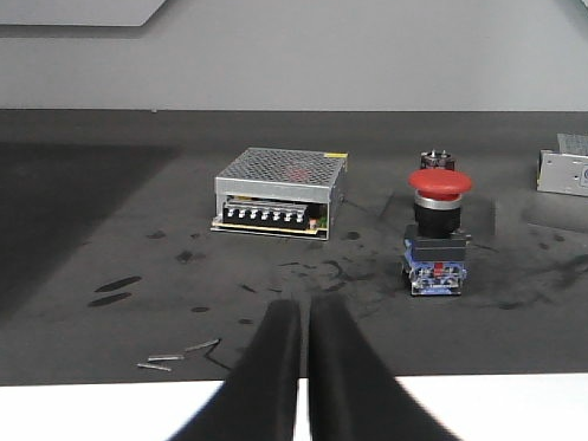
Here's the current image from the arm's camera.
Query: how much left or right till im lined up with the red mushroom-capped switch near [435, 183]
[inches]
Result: right 3.3
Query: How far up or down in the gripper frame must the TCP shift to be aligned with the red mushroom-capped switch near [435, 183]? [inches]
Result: down 2.2
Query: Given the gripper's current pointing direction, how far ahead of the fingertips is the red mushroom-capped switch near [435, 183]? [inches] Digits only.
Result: 9.0
